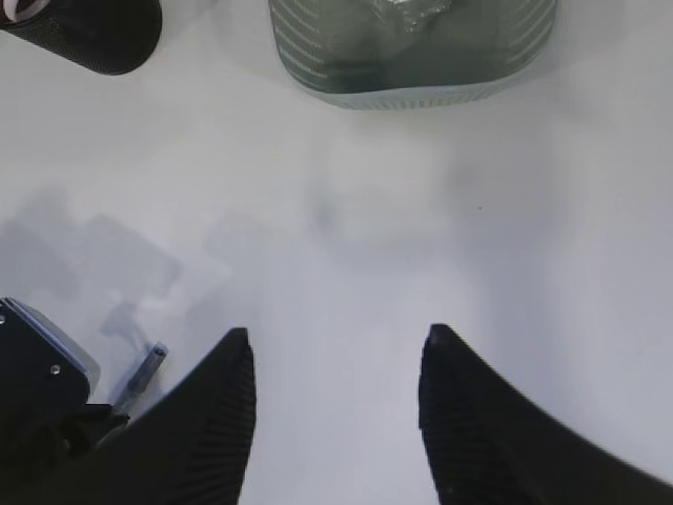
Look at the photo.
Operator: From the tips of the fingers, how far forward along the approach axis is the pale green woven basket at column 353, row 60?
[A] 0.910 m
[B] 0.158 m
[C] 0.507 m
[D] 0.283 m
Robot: [D]
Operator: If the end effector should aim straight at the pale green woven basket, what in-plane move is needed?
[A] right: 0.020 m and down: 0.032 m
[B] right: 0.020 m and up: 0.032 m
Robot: [B]
